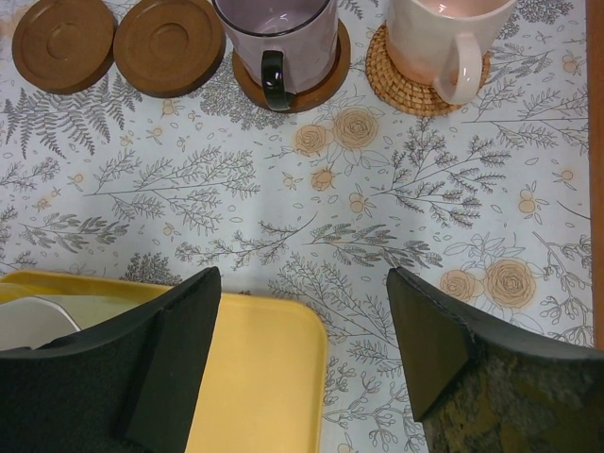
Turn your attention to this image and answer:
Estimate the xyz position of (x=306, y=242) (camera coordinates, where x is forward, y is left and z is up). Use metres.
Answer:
(0.316, -0.001, -0.010)

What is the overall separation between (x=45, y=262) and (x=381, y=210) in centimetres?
31.1

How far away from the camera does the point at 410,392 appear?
4.75 inches

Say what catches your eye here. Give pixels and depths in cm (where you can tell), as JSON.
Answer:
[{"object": "tan coaster", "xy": [396, 85], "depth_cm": 32.3}, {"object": "dark brown coaster", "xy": [326, 80], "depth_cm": 32.4}, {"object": "pale pink cup", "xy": [439, 38], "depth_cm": 25.1}, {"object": "grey-purple cup", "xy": [274, 28]}]

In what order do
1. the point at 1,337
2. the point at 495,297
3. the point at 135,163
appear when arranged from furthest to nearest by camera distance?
the point at 135,163
the point at 495,297
the point at 1,337

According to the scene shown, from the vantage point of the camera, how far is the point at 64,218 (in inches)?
13.59

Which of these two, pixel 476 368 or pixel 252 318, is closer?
pixel 476 368

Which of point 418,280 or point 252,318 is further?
point 252,318

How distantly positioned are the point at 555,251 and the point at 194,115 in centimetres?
33.4

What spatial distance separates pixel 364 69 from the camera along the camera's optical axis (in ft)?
1.10

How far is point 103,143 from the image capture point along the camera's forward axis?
35.3cm

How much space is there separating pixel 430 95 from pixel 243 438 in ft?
1.07

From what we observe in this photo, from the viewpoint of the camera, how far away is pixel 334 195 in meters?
0.32

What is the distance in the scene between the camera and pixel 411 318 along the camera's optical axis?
11.8 cm

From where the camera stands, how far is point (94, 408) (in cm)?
6.3

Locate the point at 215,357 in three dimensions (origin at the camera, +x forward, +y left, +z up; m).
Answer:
(0.306, 0.075, -0.105)

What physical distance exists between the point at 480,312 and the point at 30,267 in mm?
389

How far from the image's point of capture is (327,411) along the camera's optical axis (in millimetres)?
293
